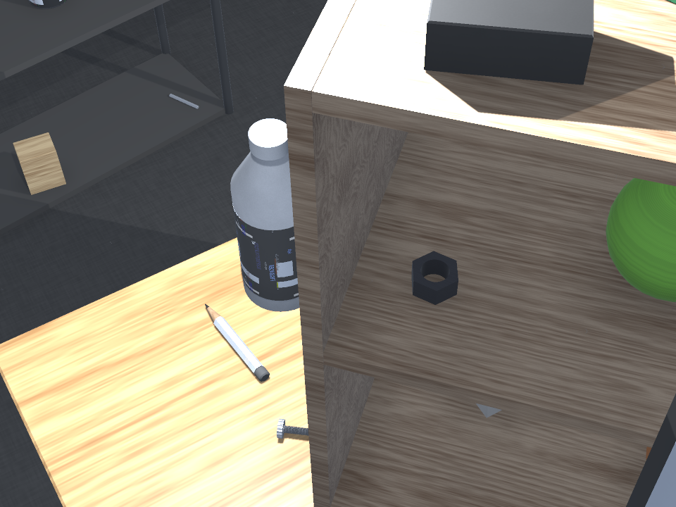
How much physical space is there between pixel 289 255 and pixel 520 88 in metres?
0.39

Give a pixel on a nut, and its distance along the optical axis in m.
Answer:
(436, 267), 0.606 m

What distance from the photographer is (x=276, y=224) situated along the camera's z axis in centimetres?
76.5

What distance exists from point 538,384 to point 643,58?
19.7 cm

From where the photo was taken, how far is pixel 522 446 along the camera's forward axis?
0.75 m

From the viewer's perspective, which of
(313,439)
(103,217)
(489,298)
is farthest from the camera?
(103,217)

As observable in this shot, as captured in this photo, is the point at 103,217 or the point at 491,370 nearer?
the point at 491,370

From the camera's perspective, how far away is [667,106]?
1.377 feet

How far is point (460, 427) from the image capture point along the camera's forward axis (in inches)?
29.99

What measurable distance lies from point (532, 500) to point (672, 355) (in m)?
0.20

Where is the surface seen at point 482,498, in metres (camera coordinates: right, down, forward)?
(0.101, 0.172, 0.725)

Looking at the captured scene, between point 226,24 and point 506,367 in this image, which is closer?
point 506,367

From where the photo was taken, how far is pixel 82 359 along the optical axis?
82.0 cm

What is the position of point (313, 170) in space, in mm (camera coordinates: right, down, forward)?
(-11, -37, 464)

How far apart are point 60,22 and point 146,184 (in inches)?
13.89

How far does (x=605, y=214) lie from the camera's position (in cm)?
63.9

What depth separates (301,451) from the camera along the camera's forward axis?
2.509 feet

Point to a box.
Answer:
(511, 39)

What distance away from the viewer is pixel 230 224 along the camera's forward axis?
1.91 m
